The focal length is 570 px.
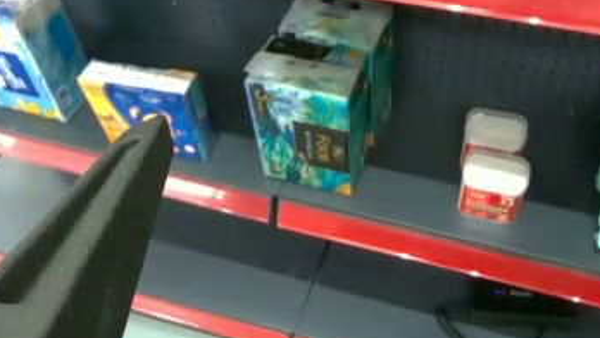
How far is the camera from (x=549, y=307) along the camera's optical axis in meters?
1.011

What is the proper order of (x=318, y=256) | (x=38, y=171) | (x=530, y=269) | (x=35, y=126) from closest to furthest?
(x=530, y=269), (x=35, y=126), (x=318, y=256), (x=38, y=171)

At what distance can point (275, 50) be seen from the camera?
70.9cm

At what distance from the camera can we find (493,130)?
75.8 centimetres

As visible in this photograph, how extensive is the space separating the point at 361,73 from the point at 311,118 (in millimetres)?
82

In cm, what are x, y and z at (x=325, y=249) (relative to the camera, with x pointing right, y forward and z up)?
(5.4, 116.4, -16.5)

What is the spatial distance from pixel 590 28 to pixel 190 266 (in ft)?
3.059

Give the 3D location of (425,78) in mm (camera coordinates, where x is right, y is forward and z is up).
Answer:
(203, 902, 145)

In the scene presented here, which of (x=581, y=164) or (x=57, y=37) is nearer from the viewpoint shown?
(x=581, y=164)

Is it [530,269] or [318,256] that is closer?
[530,269]

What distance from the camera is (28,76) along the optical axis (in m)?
0.904

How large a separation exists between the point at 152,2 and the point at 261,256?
20.72 inches

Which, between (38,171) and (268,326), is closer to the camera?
(268,326)

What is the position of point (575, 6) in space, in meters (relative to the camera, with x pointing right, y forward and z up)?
(0.216, 0.426, 0.127)

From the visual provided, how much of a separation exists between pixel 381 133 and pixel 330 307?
1.280 feet

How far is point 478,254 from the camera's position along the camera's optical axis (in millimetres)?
720

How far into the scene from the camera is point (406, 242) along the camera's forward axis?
75.4 cm

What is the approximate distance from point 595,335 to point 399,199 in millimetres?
531

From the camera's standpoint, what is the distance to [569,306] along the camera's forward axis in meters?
1.009

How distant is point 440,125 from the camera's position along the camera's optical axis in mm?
860

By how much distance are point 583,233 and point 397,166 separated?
0.267 metres

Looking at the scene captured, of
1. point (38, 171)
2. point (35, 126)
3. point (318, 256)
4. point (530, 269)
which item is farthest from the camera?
point (38, 171)

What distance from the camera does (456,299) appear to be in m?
1.063
